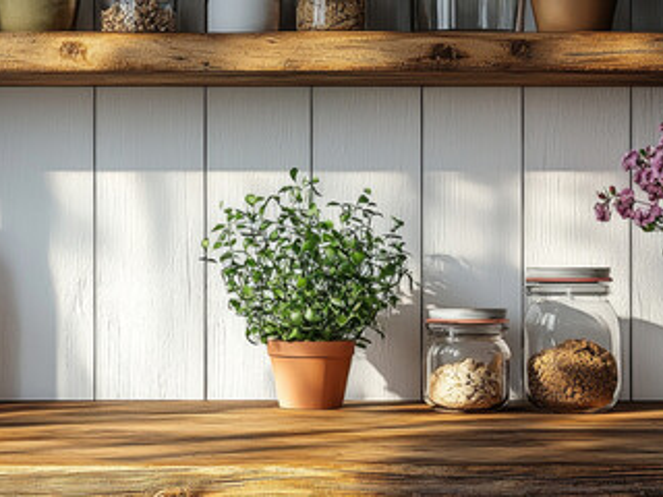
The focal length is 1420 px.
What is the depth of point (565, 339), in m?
1.846
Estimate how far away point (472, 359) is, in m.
1.827
